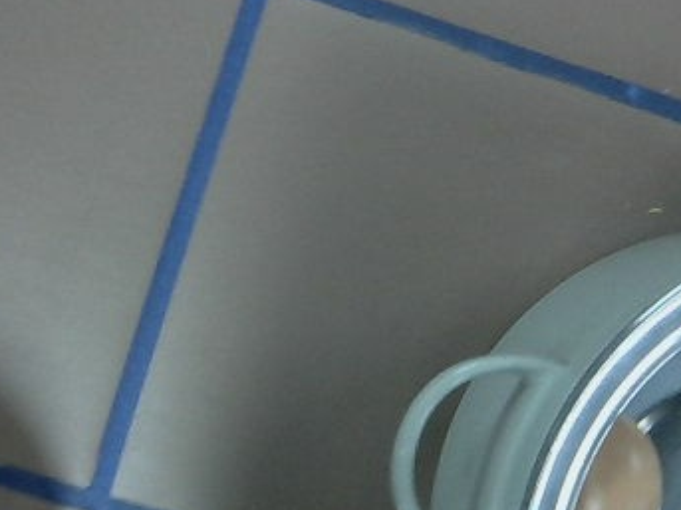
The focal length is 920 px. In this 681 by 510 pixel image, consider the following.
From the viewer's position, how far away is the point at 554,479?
0.278 metres

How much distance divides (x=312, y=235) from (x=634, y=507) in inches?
6.89

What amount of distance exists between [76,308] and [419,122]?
17.3 cm

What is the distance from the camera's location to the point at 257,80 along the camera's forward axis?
41.2 centimetres

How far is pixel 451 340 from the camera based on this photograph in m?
0.411

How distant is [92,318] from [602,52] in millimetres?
257

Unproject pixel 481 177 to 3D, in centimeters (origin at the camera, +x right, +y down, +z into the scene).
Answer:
(6.3, -3.5, 41.4)

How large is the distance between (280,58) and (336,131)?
0.041m

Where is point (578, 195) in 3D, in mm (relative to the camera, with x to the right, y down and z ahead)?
(107, -27, 415)

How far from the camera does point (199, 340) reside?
0.406 meters

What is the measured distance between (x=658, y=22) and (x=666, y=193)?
0.252 ft

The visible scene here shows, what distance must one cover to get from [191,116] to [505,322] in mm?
168

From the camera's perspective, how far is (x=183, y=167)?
410 millimetres

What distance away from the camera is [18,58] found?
0.409 m

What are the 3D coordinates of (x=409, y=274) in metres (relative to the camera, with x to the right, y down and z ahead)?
(0.031, 0.009, 0.412)

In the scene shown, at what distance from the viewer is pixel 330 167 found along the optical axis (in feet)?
1.351

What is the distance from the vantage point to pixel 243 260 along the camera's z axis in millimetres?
409

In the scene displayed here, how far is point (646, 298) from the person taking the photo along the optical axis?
29.0 centimetres
